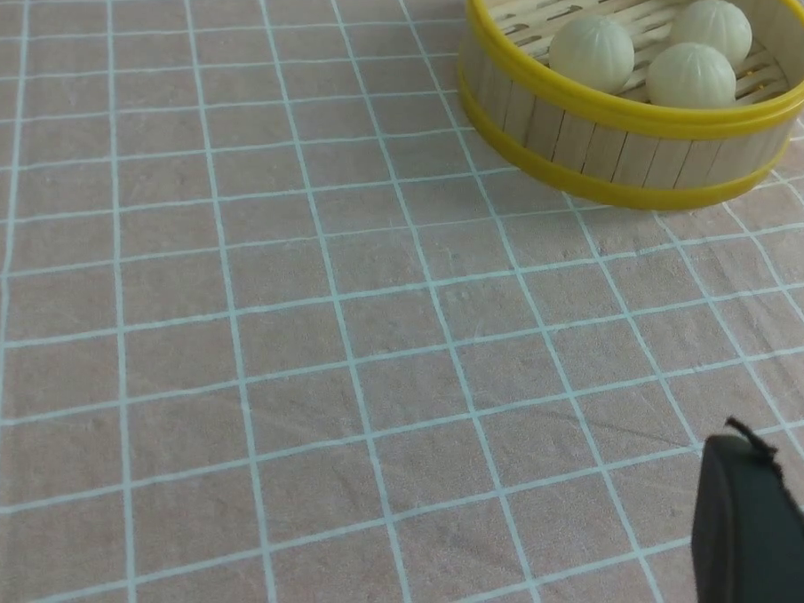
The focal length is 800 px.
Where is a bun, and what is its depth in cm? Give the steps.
Position in the image: (592, 51)
Edges: (557, 32), (633, 67)
Span in the image = sqrt((633 - 557)**2 + (67 - 32)**2) = 84 px
Physical span ~ 5.0 cm
Distance = focal length * physical span / span in the image = 800 * 5.0 / 84 = 47.6 cm
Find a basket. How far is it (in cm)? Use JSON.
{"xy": [631, 150], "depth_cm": 45.1}
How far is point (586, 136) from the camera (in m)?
0.45
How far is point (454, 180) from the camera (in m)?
0.48
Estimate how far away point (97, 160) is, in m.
0.44
